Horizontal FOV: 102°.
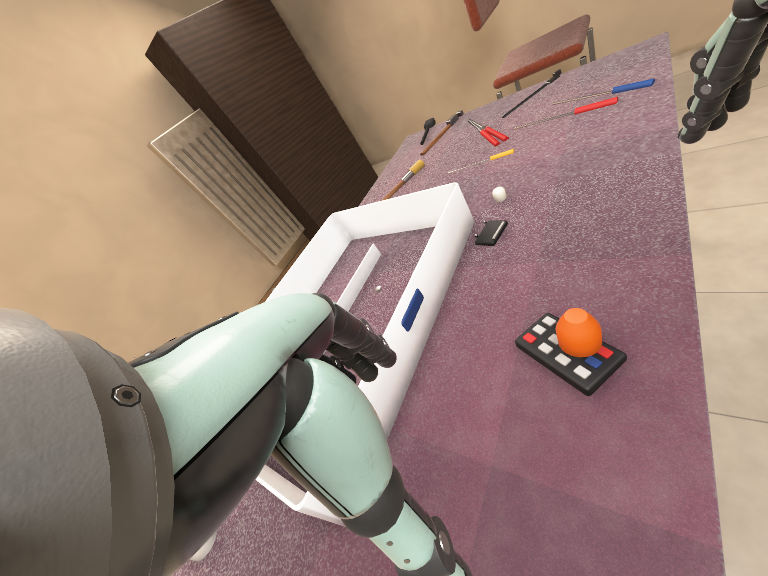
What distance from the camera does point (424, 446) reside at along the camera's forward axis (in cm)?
50.0

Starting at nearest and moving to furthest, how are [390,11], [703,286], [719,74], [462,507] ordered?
[719,74], [462,507], [703,286], [390,11]

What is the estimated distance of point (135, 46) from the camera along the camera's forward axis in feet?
7.05

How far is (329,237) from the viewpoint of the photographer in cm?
105.3

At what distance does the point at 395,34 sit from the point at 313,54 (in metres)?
0.95

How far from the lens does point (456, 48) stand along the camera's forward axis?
2.63m

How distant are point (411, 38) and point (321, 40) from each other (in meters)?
0.95

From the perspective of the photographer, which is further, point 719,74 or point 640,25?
point 640,25

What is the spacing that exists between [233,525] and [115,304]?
6.957ft

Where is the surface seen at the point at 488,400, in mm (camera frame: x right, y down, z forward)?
(166, 179, 495)

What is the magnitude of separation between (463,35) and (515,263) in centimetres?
279.2

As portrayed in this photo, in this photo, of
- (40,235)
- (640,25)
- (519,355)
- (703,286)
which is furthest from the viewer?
(640,25)

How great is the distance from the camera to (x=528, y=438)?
432 mm

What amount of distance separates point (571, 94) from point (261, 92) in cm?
230.2

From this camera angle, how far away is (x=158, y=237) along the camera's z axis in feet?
7.35

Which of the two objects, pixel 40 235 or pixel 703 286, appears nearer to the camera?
pixel 703 286

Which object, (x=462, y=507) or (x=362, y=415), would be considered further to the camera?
(x=462, y=507)

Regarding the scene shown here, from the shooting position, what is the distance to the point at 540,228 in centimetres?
68.0

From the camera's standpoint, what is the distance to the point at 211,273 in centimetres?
250.9

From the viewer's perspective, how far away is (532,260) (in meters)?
0.63

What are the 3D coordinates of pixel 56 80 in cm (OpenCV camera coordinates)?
(-196.2, -124.3, 186.1)

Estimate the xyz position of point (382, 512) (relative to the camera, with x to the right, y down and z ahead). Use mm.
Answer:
(0, 67, 93)

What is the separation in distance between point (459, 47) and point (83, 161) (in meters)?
2.89
